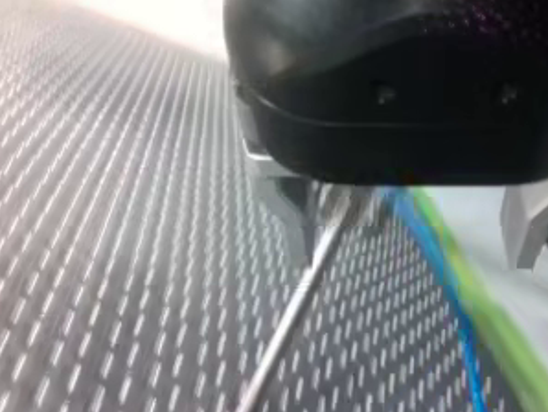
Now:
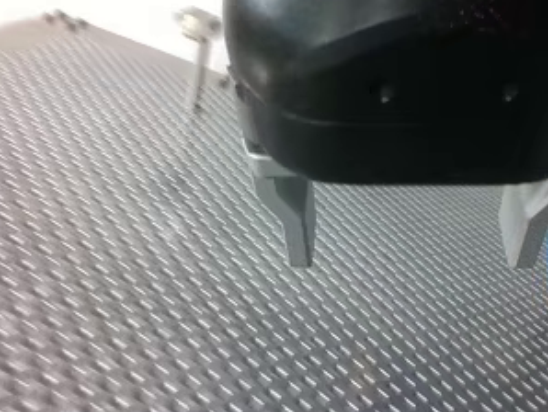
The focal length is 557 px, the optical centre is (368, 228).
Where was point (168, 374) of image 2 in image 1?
out of view
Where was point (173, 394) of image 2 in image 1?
out of view
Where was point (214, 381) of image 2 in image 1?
out of view
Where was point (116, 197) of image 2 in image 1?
out of view
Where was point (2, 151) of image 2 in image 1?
out of view
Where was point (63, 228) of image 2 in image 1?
out of view
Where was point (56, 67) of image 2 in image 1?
out of view
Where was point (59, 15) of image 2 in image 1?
out of view
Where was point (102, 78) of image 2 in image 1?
out of view
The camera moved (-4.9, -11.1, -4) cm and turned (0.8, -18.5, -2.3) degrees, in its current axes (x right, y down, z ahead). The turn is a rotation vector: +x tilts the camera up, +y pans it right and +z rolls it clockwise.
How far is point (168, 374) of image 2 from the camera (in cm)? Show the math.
In image 1: out of view, so can't triangulate
Depth by eye ≈ 34.1 cm
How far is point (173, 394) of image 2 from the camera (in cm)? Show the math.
In image 1: out of view, so can't triangulate
Depth by eye ≈ 32.9 cm
